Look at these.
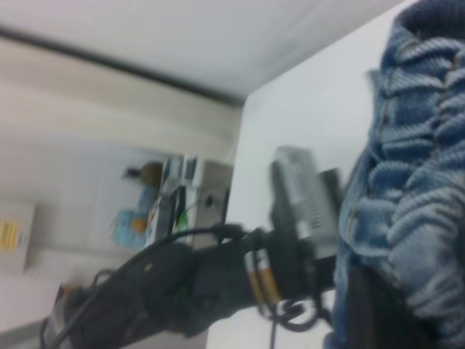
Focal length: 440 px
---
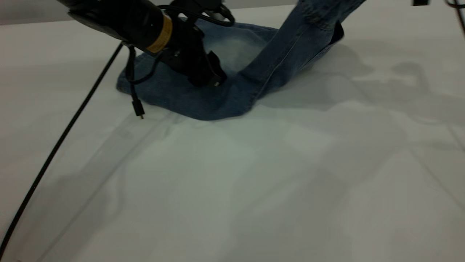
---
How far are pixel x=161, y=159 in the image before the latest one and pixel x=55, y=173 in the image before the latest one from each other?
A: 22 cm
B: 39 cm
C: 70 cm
C: 70 cm
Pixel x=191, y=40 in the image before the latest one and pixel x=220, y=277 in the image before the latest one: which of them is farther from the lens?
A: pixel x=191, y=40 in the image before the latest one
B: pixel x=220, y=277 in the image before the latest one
A: pixel x=191, y=40 in the image before the latest one
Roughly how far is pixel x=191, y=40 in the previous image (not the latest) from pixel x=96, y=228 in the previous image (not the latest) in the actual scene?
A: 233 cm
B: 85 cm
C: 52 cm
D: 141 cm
A: 233 cm
